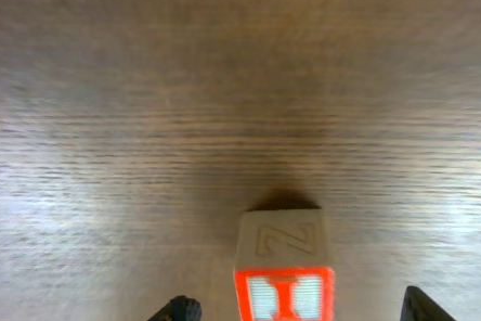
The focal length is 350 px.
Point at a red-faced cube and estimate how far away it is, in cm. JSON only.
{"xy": [283, 273], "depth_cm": 10.7}
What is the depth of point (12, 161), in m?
0.122
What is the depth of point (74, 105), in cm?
11.1
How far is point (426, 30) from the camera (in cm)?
9.9
